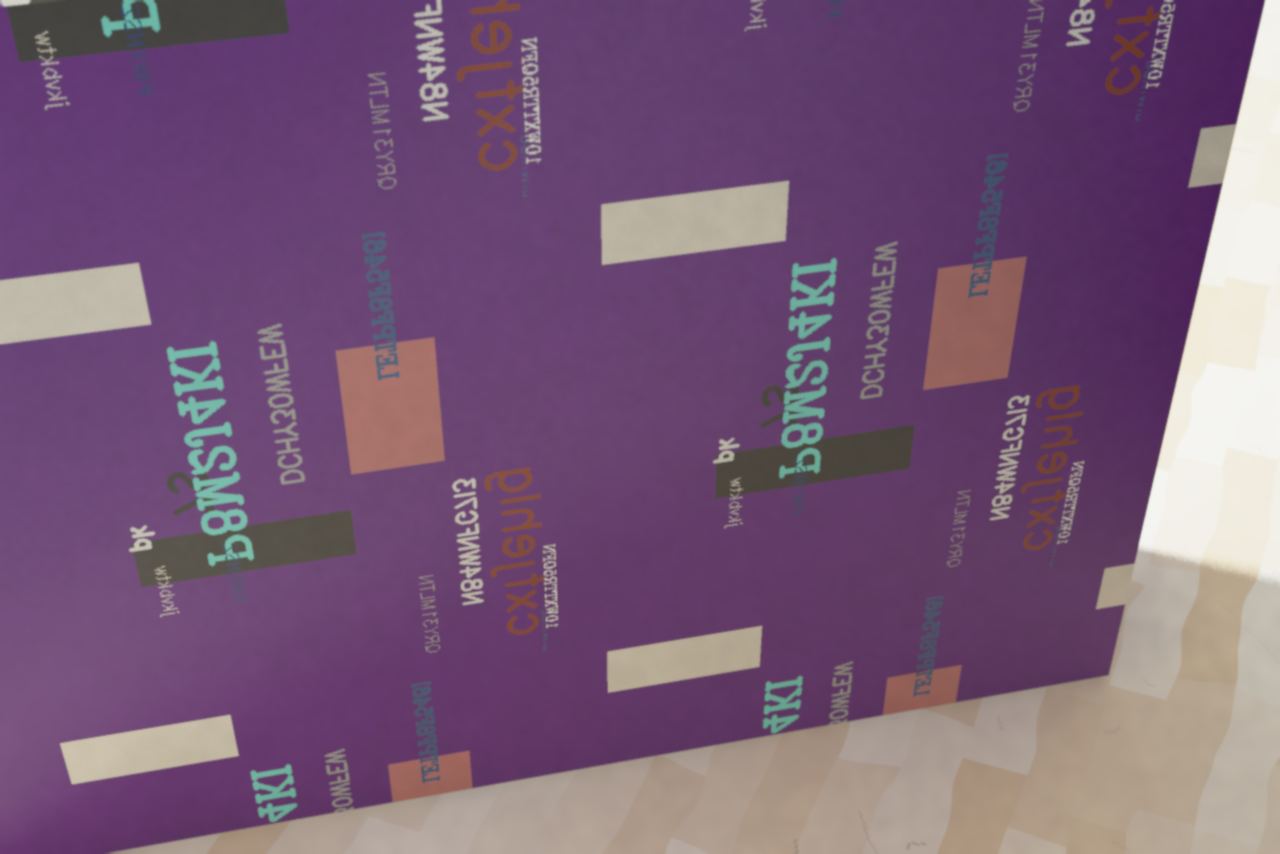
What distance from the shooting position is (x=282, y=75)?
0.329 metres

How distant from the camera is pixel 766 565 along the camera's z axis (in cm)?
43.3

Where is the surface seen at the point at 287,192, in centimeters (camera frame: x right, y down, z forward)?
(-6.3, -4.2, 34.4)

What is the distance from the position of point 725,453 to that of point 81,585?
5.33 inches

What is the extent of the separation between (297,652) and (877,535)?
0.431 feet

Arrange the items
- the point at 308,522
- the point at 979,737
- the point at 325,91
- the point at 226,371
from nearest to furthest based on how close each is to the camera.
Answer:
the point at 325,91 → the point at 226,371 → the point at 308,522 → the point at 979,737

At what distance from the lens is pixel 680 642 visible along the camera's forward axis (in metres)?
0.443

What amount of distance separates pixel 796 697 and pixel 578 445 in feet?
0.341

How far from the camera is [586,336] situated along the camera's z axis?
380 millimetres

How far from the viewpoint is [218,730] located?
42.7cm

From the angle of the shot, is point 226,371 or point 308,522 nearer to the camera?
point 226,371

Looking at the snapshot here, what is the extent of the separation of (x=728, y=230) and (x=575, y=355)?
0.130 ft

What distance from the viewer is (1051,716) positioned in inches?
18.81

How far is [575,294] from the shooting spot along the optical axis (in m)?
0.373

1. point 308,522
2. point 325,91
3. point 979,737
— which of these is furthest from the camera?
point 979,737

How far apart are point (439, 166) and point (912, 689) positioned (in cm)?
19.7

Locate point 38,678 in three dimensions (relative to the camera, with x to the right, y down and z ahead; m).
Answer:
(-0.126, 0.053, 0.405)

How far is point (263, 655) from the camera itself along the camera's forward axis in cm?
41.6

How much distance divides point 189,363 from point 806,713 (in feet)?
0.603

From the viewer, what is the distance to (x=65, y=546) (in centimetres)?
38.4

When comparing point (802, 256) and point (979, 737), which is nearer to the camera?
point (802, 256)

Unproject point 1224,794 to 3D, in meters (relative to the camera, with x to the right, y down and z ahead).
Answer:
(0.139, 0.088, 0.459)
